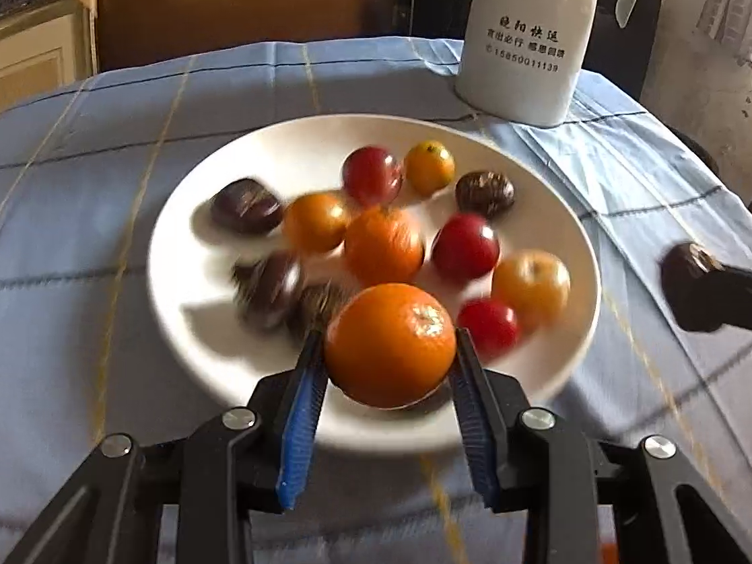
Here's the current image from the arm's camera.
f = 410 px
<question>How far is the white oval plate from where the picture was taken? Reply in plain English.</question>
<answer>Close to 29.8 centimetres.</answer>
<question>What's the large orange near (390, 344)'s width? Reply in plain English.</question>
<answer>Just about 3.2 centimetres.</answer>
<question>Please report the distance between the lens and the dark chestnut-like fruit near (244, 208). Reply in plain English.</question>
<answer>Around 23.6 centimetres.</answer>
<question>Quick one: depth of the large orange near (390, 344)? Reply in plain English.</question>
<answer>Looks like 9.7 centimetres.</answer>
